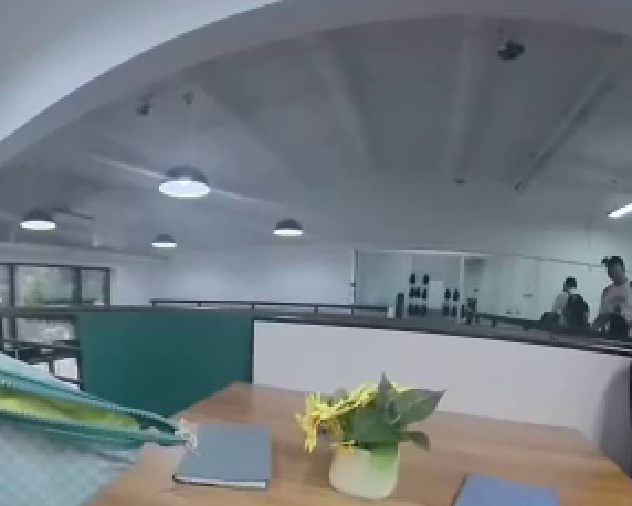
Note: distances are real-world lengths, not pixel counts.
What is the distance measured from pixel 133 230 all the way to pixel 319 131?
2.989 meters

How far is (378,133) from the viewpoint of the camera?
4332 millimetres

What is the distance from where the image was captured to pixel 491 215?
5.163 m

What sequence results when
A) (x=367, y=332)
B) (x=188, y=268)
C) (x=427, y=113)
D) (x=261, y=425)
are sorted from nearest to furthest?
(x=261, y=425) → (x=367, y=332) → (x=427, y=113) → (x=188, y=268)

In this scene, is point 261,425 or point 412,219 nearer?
point 261,425

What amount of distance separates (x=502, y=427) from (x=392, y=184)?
504.5cm

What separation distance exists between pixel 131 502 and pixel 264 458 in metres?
0.228

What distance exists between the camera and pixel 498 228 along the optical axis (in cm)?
512.8

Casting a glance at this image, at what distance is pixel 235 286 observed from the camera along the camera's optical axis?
5385mm

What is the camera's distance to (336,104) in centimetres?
380.3

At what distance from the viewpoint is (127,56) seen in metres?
1.360

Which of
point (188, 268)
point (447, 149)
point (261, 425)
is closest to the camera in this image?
point (261, 425)

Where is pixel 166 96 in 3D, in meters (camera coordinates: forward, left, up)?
(3.166, 1.388, 1.647)

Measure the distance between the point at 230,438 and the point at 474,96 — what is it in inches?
156.58

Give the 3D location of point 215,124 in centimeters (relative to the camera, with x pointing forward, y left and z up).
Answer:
(381.6, 108.7, 151.8)

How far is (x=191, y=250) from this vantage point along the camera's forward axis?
5.234 m

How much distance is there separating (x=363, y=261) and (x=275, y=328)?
5.063 m

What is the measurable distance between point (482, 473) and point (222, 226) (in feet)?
17.197

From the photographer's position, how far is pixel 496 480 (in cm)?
45.3

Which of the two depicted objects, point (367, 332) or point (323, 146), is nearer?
point (367, 332)

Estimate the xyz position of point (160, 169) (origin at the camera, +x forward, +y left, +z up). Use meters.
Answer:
(4.314, 2.027, 1.229)

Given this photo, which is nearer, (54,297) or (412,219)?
(54,297)

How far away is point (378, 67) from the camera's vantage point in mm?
3247
